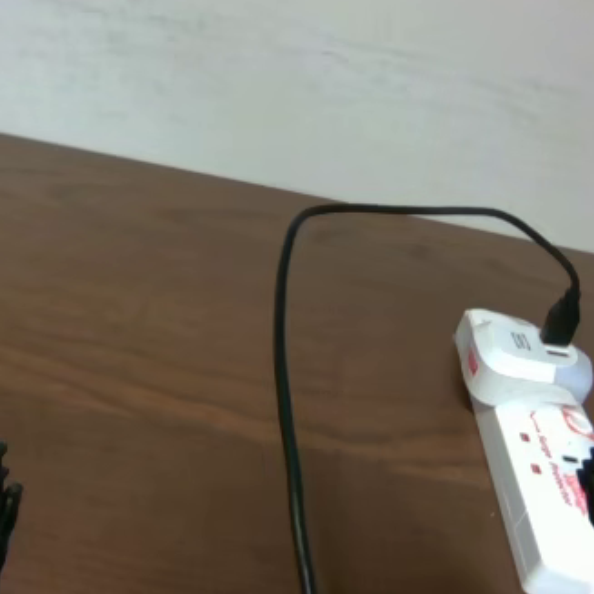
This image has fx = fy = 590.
[request] When the charger near (286, 373) is moved to the socket near (536, 473), does it go right or left in the photo?
a. left
b. right
[reply] b. right
[request] In this photo, which way must the charger near (286, 373) travel vertically to reach the socket near (536, 473): up or down?
a. down
b. up
[reply] a. down
